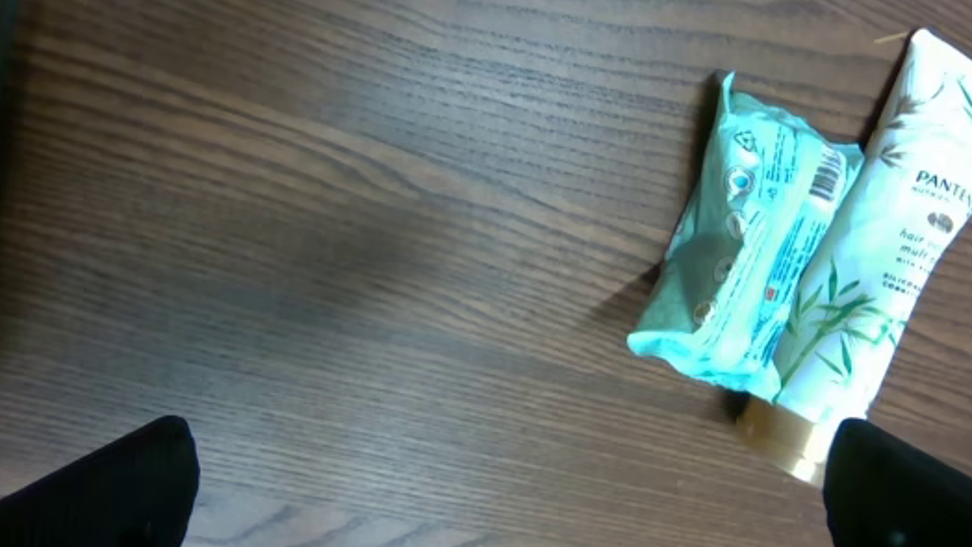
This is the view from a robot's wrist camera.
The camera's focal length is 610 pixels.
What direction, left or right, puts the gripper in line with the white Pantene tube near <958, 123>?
right
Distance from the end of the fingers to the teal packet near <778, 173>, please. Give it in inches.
7.8 in
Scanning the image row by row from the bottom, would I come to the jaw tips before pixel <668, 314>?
yes
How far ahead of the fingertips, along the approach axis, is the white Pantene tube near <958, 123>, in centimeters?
20.0 cm
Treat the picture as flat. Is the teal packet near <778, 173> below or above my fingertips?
above
